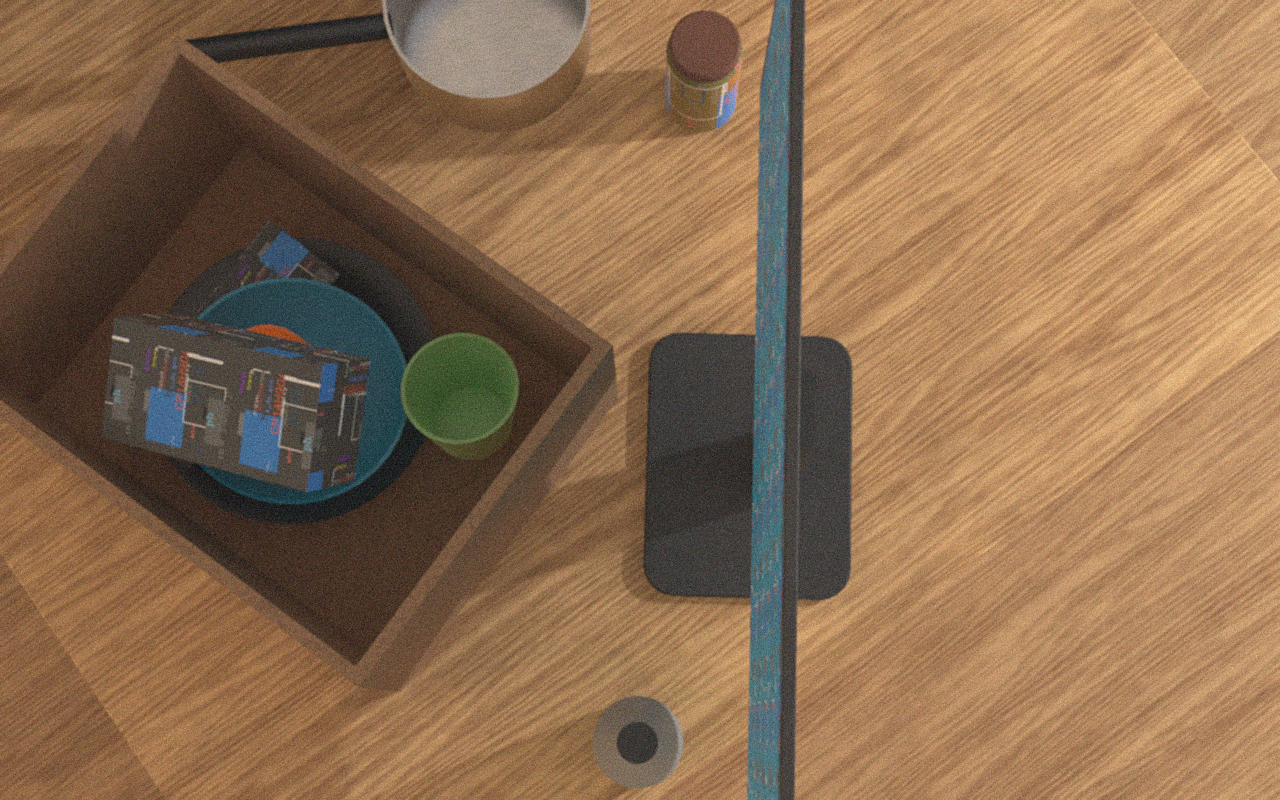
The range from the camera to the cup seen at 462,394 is 1.47 meters.
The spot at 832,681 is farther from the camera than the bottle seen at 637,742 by 0.84 meters.
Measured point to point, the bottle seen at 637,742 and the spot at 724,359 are 0.36 meters apart.
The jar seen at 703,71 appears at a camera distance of 1.43 meters.
